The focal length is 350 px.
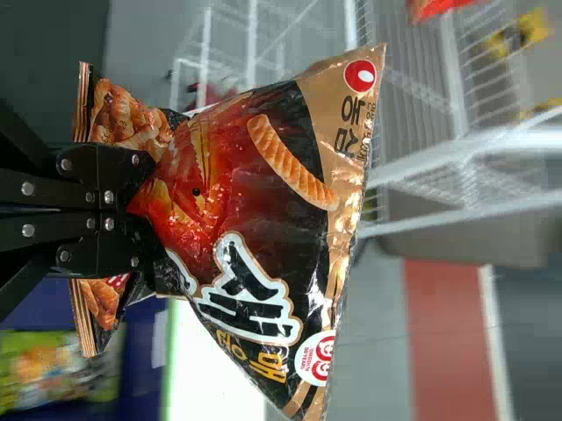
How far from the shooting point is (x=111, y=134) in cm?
17.9

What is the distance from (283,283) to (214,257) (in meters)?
0.027

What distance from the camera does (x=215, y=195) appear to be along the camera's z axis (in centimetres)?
12.8

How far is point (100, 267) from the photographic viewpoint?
0.132 meters

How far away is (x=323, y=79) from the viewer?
0.132 metres

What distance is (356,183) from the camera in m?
0.133

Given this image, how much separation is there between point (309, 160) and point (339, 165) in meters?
0.012

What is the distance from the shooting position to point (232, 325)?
0.134 m

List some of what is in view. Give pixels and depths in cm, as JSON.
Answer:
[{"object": "snack bag", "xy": [254, 197], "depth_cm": 12.7}]

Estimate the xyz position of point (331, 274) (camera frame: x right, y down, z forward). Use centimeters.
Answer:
(1.8, 2.5, 13.1)

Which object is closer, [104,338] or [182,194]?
[182,194]

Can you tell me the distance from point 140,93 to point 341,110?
1.369 m

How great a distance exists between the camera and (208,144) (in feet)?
0.431

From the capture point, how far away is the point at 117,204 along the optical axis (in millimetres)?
140

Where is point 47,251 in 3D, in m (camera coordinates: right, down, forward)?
(-0.081, 0.015, 0.117)

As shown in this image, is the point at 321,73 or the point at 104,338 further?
the point at 104,338

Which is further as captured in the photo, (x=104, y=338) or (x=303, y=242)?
(x=104, y=338)

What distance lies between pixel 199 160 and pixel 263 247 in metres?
0.041
